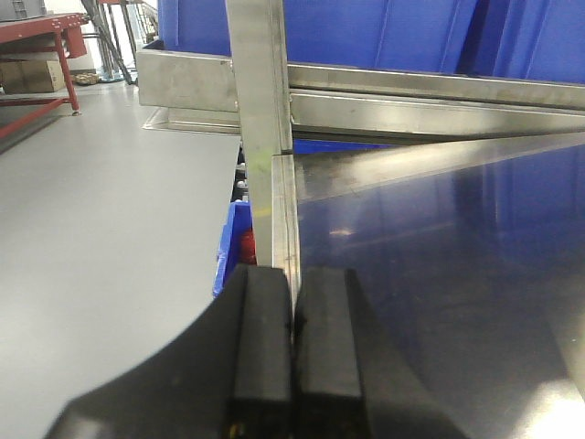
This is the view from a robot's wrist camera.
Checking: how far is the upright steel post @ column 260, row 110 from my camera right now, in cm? Roughly 55.2 cm
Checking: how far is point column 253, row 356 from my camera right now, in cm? Roughly 8.1 cm
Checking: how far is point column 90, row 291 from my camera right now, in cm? Roughly 143.8 cm
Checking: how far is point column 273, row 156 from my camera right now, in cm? Roughly 57.3 cm
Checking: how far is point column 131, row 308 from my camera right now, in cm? Roughly 137.9 cm
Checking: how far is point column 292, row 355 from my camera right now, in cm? Roughly 8.4 cm
